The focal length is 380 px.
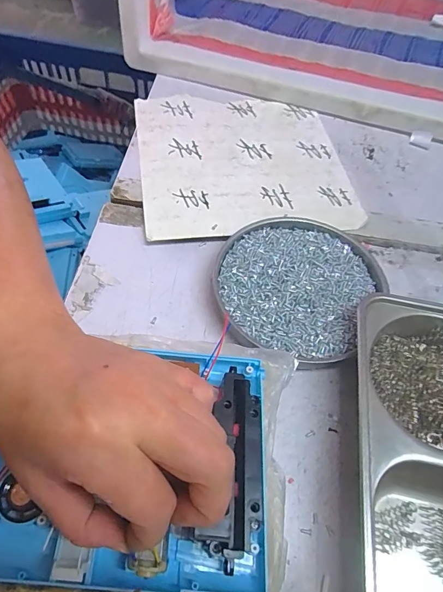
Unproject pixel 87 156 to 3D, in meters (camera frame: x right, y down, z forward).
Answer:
(-0.398, -0.404, 1.132)

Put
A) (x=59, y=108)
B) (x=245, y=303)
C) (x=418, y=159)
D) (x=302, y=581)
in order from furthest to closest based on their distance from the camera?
(x=59, y=108) → (x=418, y=159) → (x=245, y=303) → (x=302, y=581)

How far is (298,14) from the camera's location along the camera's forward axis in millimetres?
587

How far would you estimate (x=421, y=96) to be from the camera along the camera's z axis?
0.483m

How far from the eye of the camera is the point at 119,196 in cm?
37.3

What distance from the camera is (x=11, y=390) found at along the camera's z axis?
6.16 inches

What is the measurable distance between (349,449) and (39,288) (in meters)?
0.231

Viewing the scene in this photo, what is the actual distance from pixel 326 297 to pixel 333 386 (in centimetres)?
7.2

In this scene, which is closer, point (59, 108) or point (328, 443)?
point (328, 443)

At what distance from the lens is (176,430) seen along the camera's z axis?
0.495 feet

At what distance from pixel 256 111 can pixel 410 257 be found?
9.72 inches

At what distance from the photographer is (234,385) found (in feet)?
0.752

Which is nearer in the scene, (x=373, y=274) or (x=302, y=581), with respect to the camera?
(x=302, y=581)

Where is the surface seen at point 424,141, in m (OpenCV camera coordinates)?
(0.222, -0.168, 0.469)

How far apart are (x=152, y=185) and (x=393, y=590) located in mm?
367

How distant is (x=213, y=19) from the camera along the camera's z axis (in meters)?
0.541

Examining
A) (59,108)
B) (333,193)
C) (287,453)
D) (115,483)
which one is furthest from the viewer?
(59,108)

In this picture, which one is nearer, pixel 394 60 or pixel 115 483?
pixel 115 483

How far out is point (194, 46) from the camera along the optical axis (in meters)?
0.510

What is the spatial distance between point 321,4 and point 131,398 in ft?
2.216

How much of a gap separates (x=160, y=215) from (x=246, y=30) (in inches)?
13.04

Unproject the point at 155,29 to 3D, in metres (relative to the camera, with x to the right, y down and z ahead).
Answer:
(-0.087, -0.335, 0.515)

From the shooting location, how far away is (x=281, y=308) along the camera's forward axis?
31.4 cm
